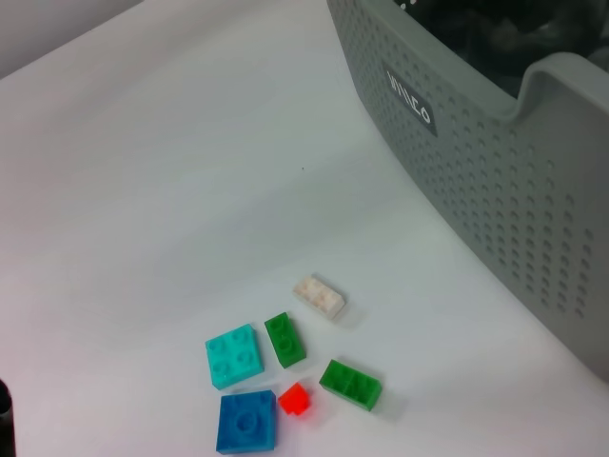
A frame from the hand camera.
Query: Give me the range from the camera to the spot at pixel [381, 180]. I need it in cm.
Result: Depth: 41.4 cm.
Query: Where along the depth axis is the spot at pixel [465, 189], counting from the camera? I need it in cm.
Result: Estimated at 29.6 cm.
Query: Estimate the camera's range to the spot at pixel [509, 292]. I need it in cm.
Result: The depth is 33.4 cm.
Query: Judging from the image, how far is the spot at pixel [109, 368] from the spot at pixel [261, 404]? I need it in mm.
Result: It's about 122 mm.
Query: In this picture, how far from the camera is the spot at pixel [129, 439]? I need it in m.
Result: I'd say 0.356 m.
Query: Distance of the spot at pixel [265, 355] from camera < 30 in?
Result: Yes.
